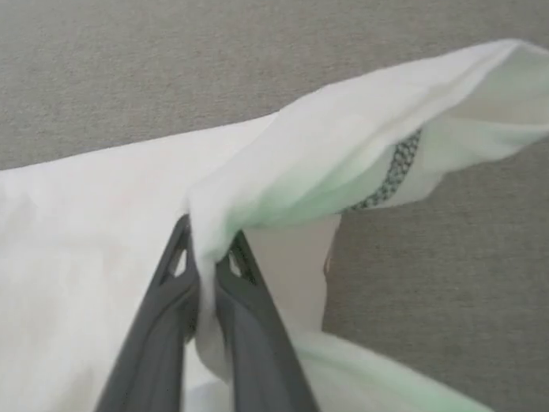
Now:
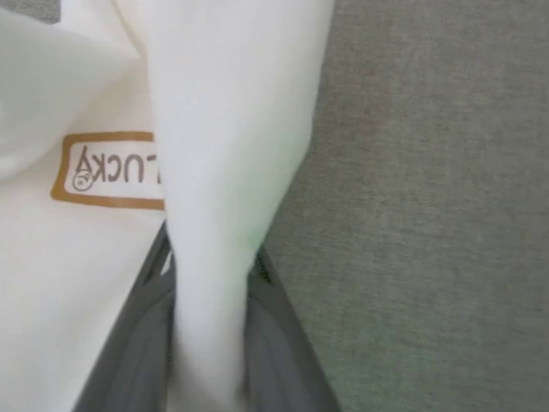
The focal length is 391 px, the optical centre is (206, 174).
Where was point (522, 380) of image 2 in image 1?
[382, 315]
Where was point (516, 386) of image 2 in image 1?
[378, 320]
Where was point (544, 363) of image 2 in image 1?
[395, 301]
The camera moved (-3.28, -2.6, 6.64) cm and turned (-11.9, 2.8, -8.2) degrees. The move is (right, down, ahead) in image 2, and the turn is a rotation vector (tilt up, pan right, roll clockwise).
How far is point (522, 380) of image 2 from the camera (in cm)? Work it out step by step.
Match in image 1: (382, 315)
Lens distortion: too large to triangulate
Estimated depth: about 10.9 cm
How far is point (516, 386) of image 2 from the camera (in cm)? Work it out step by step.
Match in image 1: (378, 320)
Lens distortion: too large to triangulate
Estimated depth: about 10.9 cm
